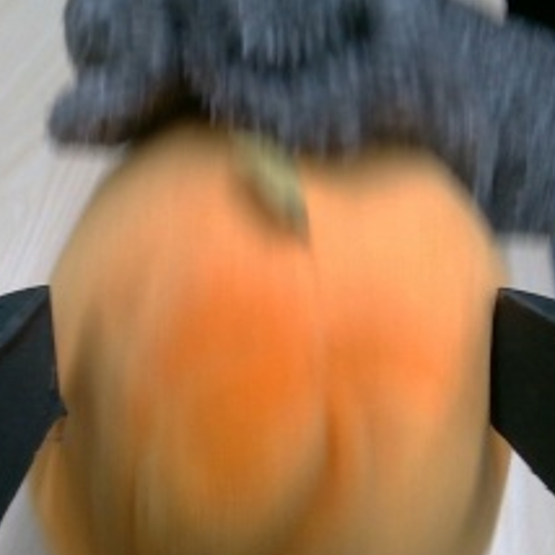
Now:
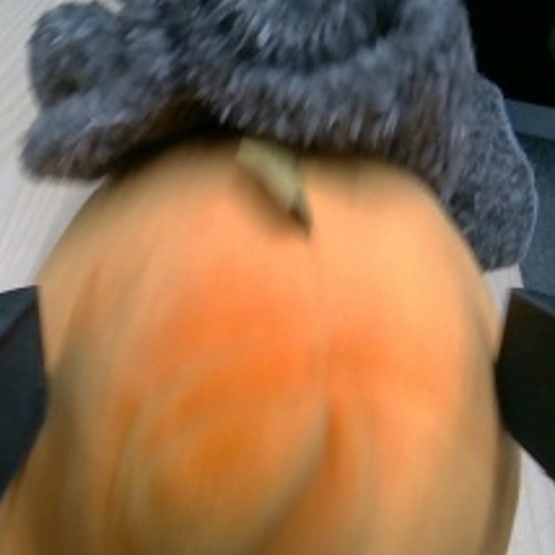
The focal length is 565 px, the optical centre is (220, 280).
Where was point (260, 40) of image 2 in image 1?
moved
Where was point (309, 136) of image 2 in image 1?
moved
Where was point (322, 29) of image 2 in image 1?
moved
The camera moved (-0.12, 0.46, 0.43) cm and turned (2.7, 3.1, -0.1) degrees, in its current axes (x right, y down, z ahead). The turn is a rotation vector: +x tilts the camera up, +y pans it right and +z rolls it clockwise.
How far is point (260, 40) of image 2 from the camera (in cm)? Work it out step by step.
In image 1: it moved, so can't triangulate
Estimated depth ≈ 10.0 cm
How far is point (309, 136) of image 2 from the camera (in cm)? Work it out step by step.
In image 1: it moved, so can't triangulate
Estimated depth ≈ 10.3 cm
